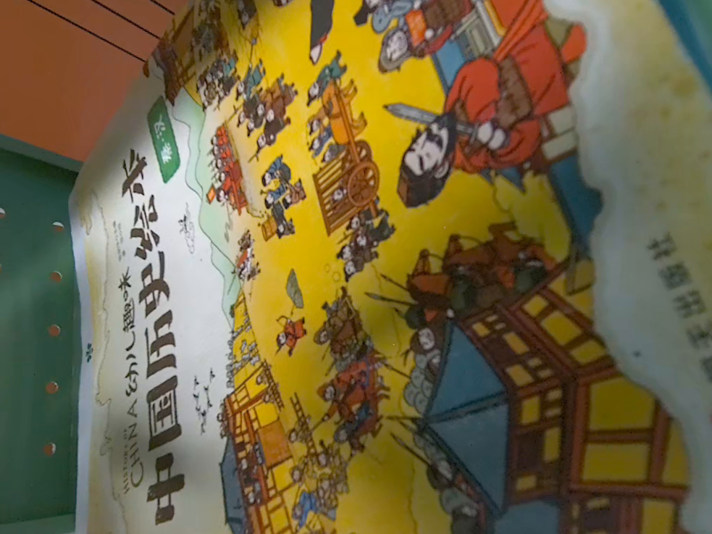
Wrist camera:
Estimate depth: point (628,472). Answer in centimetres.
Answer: about 7.5 cm
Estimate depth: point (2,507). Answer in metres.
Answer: about 0.232 m
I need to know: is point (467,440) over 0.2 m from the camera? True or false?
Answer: false
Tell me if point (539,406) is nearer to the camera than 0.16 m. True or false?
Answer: true
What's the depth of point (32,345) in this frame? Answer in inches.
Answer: about 10.6 in
